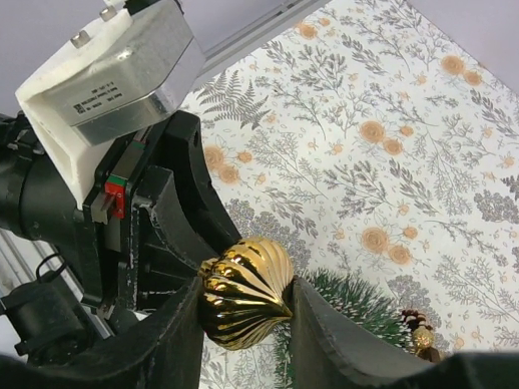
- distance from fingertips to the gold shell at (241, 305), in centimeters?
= 1.5
